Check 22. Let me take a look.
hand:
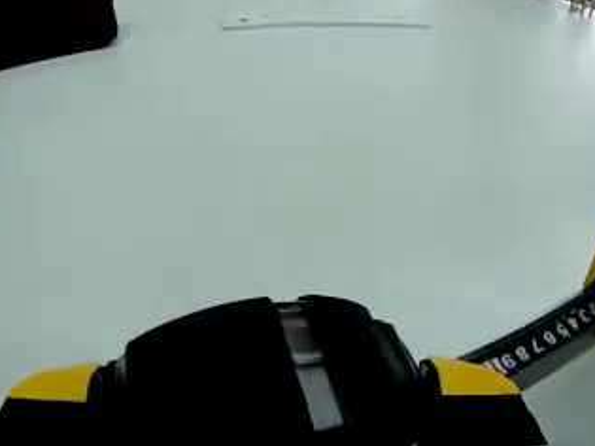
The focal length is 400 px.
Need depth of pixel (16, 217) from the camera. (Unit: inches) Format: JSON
{"estimate_in": 8.0}

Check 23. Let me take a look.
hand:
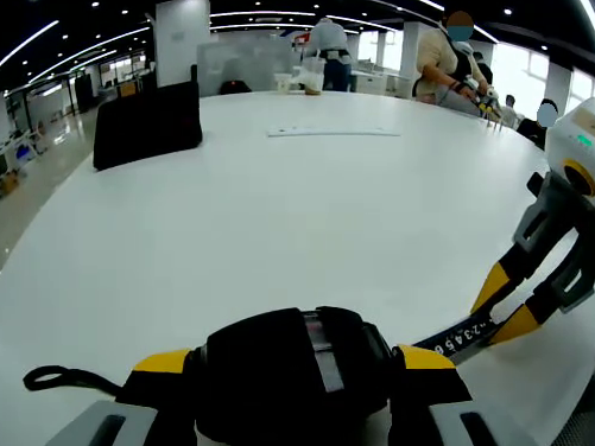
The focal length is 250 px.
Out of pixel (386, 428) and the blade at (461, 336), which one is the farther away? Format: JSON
{"estimate": "blade at (461, 336)"}

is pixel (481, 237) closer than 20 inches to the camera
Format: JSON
{"estimate": true}

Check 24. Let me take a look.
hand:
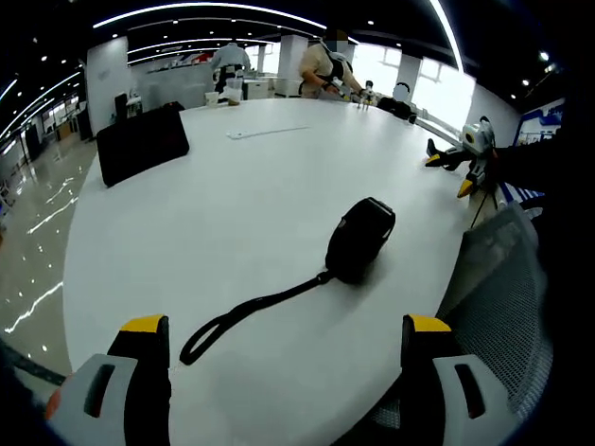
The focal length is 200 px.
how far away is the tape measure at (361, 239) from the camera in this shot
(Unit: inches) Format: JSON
{"estimate_in": 7.3}

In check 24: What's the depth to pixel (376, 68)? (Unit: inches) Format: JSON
{"estimate_in": 153.7}

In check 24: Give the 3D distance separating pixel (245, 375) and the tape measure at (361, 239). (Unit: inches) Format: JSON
{"estimate_in": 6.6}

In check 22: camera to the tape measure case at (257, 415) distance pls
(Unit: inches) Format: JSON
{"estimate_in": 2.9}

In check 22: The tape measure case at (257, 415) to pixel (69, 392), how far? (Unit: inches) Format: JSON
{"estimate_in": 1.8}

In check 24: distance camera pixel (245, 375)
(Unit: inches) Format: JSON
{"estimate_in": 5.4}

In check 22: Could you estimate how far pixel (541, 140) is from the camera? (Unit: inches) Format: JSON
{"estimate_in": 12.5}

